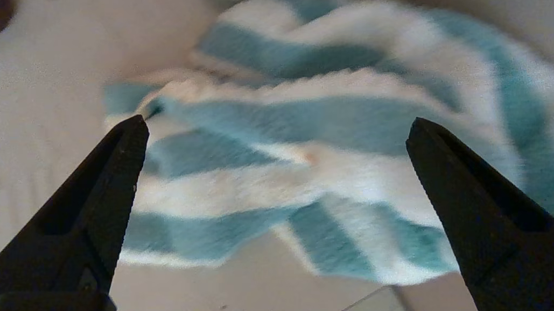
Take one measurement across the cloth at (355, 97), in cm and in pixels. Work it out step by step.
True size ≈ 18.3 cm
Endpoints: (342, 275), (363, 0)
Apparent size = √((363 − 342)² + (275 − 0)²) = 276 px
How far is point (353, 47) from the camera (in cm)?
22.0
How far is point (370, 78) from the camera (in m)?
0.171
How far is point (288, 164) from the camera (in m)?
0.234
